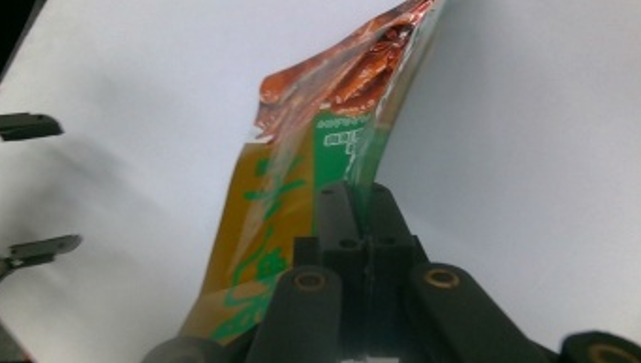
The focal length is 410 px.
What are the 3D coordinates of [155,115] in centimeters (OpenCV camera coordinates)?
(-13.2, -5.3, 32.5)

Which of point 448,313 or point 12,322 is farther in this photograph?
point 12,322

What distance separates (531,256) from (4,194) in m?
0.437

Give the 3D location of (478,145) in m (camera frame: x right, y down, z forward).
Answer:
(0.093, -0.021, 0.244)

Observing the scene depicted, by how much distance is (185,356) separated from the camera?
58 millimetres

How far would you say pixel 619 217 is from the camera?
0.217 meters

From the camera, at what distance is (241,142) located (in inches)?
11.67

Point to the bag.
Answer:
(329, 162)

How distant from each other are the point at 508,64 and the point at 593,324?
0.493 ft

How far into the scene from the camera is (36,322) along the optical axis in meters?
0.340

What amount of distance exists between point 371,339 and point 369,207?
0.036 m

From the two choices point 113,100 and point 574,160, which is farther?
point 113,100

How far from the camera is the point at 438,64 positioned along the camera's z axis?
0.843ft

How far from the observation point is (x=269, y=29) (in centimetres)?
30.0

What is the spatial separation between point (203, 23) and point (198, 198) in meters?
0.137

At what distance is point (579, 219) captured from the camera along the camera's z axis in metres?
0.222

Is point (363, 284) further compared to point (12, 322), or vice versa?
point (12, 322)

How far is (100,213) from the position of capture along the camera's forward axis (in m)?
0.332
